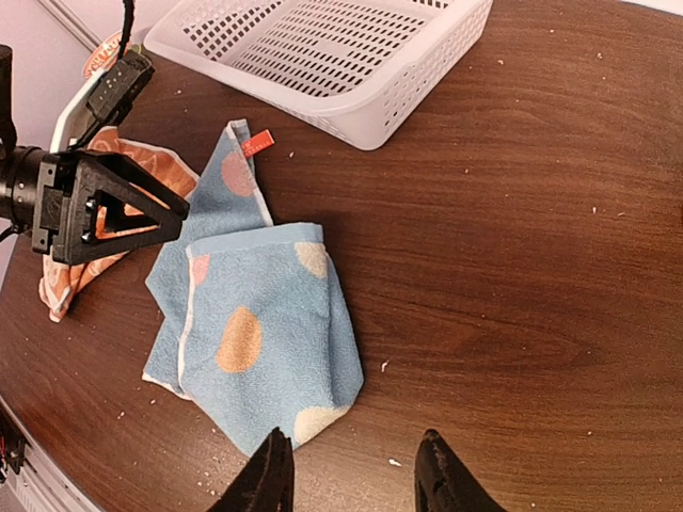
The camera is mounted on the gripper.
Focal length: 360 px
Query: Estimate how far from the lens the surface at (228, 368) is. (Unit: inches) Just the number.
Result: 8.9
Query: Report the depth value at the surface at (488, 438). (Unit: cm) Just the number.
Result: 20.3
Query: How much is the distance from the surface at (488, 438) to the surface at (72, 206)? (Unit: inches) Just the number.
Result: 11.8
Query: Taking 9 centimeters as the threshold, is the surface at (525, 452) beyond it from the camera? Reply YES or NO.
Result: YES
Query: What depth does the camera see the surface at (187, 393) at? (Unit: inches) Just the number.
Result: 9.7
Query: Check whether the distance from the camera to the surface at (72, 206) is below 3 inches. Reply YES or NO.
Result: NO
